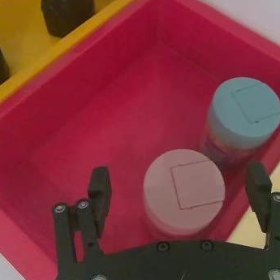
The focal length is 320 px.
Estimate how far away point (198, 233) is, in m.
0.195
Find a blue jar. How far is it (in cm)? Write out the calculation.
Position in the image: (245, 110)
Endpoints: (212, 100), (264, 143)
Size in the image = √((264 - 212)² + (143 - 100)²) = 67 px
Actual size ≈ 4.6 cm
Depth = focal length · actual size / size in the image = 320 · 4.6 / 67 = 22.0 cm
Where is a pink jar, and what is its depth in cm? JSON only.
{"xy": [184, 192], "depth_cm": 19.0}
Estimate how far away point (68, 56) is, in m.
0.253
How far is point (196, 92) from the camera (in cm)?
32.2
